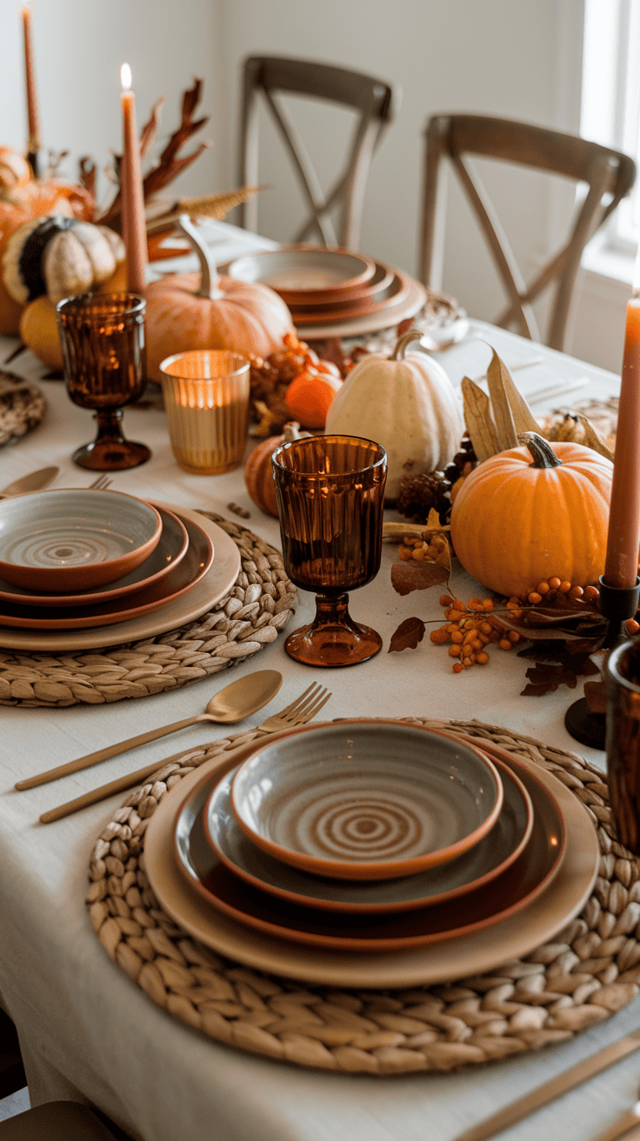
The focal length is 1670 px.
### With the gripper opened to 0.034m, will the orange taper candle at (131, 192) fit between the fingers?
yes

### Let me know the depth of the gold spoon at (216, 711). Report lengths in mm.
1154

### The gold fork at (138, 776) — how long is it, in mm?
215

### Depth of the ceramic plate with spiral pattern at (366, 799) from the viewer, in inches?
39.6

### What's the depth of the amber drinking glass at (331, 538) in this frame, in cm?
117.2

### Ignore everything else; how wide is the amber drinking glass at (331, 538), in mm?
70

